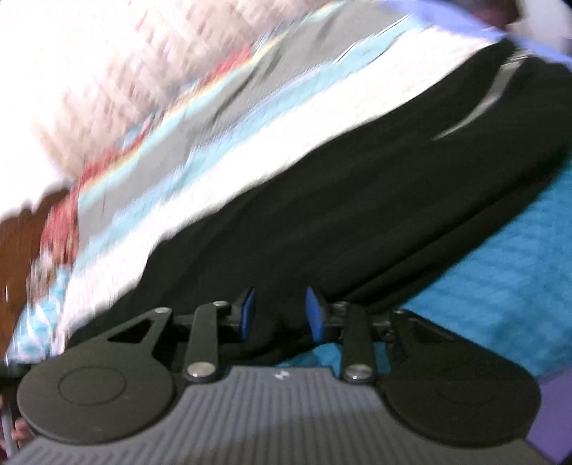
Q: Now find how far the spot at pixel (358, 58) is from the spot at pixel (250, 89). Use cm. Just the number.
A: 25.4
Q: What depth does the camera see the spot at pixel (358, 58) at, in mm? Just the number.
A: 427
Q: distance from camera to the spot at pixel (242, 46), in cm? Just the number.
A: 108.4
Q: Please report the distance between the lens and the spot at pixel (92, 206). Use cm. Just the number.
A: 82.5
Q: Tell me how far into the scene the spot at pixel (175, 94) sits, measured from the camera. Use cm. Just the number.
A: 116.6
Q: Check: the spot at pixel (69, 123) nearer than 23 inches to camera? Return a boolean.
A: false
